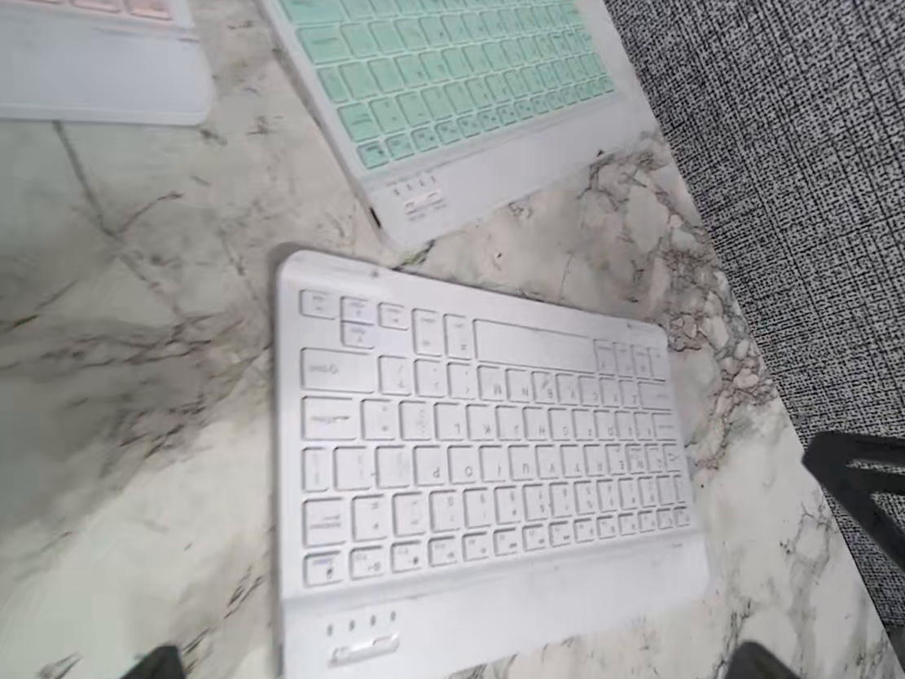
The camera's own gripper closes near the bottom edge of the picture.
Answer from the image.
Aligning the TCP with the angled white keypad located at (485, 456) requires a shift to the right.
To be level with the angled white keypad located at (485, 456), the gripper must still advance 0.13 meters.
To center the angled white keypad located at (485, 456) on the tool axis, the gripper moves 0.02 meters to the right and 0.06 meters down.
